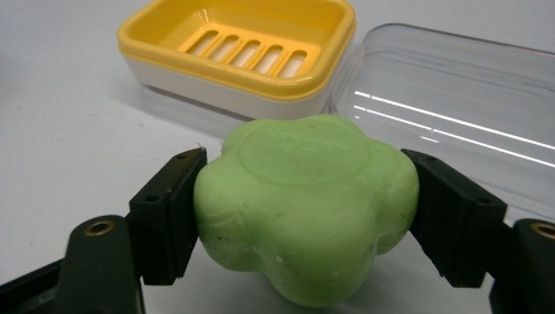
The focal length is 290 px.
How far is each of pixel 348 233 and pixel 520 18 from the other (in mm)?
264

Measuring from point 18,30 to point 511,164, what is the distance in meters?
0.364

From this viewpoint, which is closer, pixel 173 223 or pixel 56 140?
pixel 173 223

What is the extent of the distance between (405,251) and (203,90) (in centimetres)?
12.8

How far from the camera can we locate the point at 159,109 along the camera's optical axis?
0.178 m

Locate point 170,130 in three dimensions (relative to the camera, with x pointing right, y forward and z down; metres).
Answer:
(-0.062, 0.167, -0.016)

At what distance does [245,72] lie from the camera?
0.139 m

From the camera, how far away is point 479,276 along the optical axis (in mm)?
70

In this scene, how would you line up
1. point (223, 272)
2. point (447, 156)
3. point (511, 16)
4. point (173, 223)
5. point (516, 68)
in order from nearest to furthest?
point (173, 223)
point (223, 272)
point (447, 156)
point (516, 68)
point (511, 16)

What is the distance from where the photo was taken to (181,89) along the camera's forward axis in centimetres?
16.6

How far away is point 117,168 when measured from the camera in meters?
0.153

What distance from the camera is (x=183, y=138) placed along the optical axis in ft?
0.536

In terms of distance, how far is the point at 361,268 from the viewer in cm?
6.7

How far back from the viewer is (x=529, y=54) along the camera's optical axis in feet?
0.628

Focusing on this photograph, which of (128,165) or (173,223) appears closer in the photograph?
(173,223)

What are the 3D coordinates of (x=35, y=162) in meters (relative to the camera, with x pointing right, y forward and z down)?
(-0.134, 0.157, 0.003)

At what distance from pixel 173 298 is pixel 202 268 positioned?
16 millimetres
